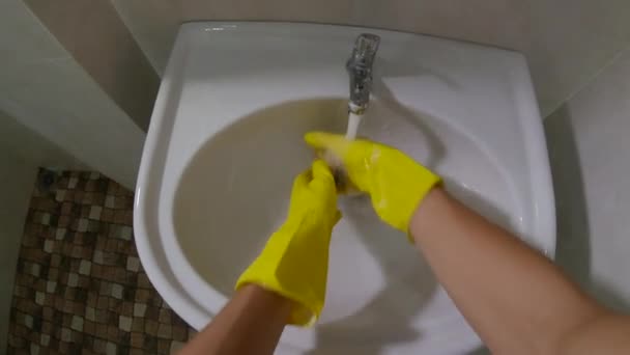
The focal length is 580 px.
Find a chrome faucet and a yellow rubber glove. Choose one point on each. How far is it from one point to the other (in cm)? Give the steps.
Chrome faucet: pixel (362, 71), depth: about 80.8 cm
Yellow rubber glove: pixel (301, 247), depth: about 82.9 cm
Gap across the image: about 26.2 cm
Depth gap = 82.9 - 80.8 = 2.1 cm
Straight-line distance = sqrt(gap across the image^2 + depth gap^2) = sqrt(26.2^2 + 2.1^2) = 26.3 cm
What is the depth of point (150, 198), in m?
0.83
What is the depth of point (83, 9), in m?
0.87
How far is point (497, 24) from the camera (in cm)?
87.3
